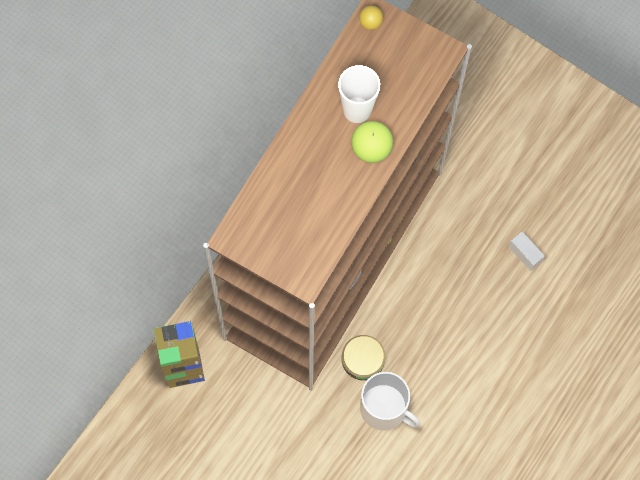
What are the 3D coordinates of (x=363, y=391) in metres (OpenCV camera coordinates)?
(0.082, 0.285, 3.063)

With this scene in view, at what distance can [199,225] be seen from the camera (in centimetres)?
408.2

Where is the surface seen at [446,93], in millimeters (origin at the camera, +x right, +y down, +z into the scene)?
(221, -256, 2843)

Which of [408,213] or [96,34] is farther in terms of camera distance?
[96,34]

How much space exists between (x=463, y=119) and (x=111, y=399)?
91.2 cm

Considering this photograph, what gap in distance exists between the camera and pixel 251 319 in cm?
304.3

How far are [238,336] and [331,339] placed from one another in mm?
182

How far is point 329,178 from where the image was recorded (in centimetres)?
263.0

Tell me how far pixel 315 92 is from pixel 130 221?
4.916 ft

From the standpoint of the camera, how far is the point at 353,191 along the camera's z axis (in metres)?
2.62

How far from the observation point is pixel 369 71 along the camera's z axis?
257.4 cm

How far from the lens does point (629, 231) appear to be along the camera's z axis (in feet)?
10.74

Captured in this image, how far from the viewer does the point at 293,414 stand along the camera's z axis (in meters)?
3.16

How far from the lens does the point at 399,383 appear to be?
10.195ft

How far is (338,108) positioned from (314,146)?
7.7 cm

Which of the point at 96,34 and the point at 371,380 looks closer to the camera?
the point at 371,380

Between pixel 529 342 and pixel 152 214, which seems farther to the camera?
pixel 152 214
